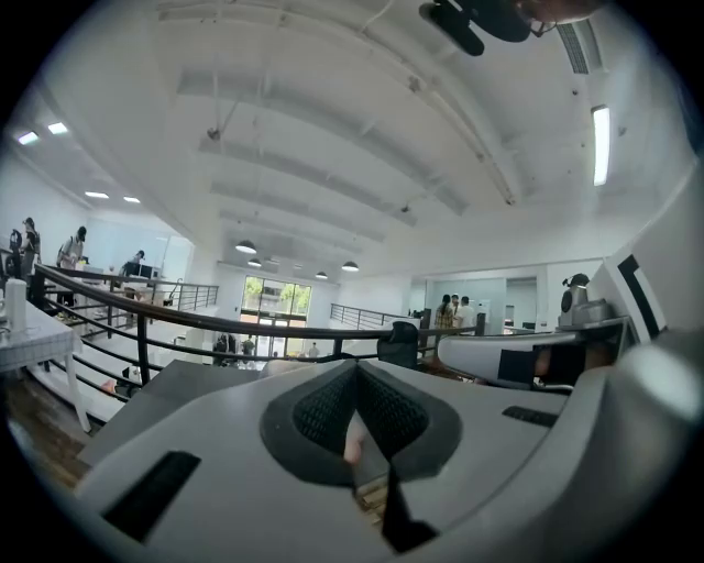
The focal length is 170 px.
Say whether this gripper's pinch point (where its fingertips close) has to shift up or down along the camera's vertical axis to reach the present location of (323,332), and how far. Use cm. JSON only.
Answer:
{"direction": "down", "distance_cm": 35.6}

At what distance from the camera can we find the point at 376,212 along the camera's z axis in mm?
4255

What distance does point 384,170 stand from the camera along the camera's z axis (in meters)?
2.768

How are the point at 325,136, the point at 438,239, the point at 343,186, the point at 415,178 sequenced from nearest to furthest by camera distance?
the point at 325,136 < the point at 415,178 < the point at 343,186 < the point at 438,239

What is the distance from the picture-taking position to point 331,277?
693.5cm

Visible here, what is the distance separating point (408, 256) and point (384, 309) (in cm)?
184.1

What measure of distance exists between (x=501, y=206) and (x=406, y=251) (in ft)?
9.061

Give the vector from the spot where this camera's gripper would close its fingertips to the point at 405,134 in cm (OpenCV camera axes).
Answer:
(72.3, -212.1, 177.8)

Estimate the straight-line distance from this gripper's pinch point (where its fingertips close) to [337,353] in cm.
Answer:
121.0

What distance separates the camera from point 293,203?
4136 millimetres

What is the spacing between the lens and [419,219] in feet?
13.851

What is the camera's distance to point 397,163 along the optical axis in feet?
7.768

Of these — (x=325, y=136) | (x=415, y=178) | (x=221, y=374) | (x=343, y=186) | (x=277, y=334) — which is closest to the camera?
(x=221, y=374)

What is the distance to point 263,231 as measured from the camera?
5.097m

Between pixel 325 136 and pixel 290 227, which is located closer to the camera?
pixel 325 136

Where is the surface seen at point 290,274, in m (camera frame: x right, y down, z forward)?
(-2.604, -0.139, 6.510)

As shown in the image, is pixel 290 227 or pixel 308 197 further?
pixel 290 227

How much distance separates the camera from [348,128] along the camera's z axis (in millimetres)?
1893

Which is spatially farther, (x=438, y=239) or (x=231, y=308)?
(x=231, y=308)

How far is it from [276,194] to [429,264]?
4.397m

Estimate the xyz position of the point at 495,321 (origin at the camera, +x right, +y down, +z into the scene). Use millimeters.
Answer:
(3923, 1227, 3708)

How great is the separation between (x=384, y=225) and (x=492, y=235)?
2.936 m

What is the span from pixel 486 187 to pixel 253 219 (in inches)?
234.88

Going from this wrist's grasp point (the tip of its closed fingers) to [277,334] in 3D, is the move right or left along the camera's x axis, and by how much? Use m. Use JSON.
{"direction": "left", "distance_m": 0.521}

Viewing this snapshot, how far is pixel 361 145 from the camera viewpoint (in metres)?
2.061

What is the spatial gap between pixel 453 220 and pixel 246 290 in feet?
24.559

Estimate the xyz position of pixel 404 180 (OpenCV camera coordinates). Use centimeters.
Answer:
(97.8, -191.4, 291.7)
